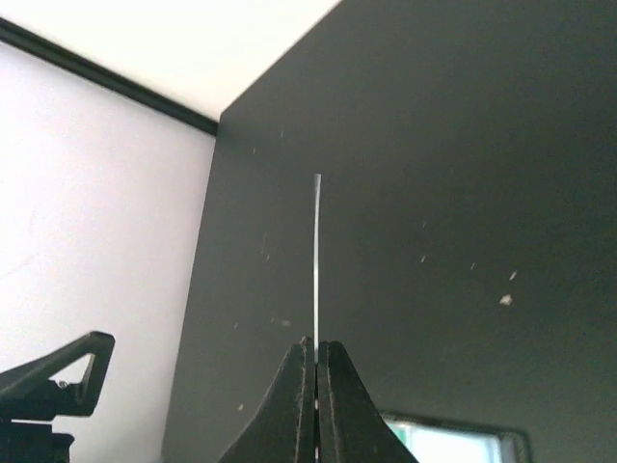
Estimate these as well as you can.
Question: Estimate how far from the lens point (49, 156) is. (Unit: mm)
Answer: 696 millimetres.

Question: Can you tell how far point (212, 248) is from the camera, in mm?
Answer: 703 millimetres.

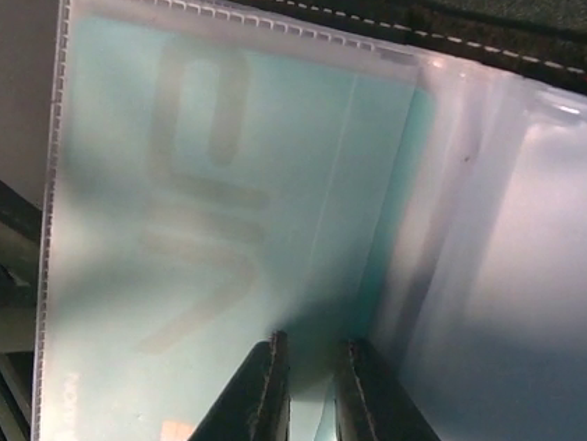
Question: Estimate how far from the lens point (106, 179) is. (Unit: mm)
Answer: 96 millimetres.

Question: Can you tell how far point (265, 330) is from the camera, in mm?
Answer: 98 millimetres.

